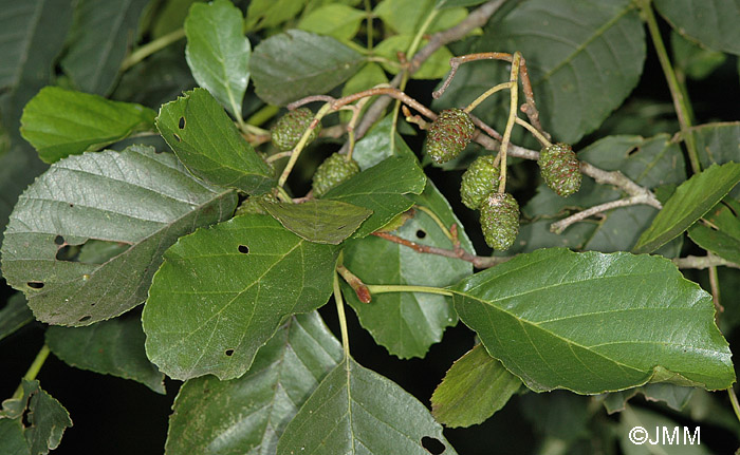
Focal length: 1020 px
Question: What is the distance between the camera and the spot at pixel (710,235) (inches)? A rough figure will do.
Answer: I'd estimate 12 in.

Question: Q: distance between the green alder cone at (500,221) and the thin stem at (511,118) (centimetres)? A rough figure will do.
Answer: That's roughly 3 cm.

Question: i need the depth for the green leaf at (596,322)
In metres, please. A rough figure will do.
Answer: Roughly 0.26 m.

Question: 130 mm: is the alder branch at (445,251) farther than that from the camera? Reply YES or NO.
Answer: YES

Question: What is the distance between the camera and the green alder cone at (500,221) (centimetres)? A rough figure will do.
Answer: Somewhere near 27 cm.

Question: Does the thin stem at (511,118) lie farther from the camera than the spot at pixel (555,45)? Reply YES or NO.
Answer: NO

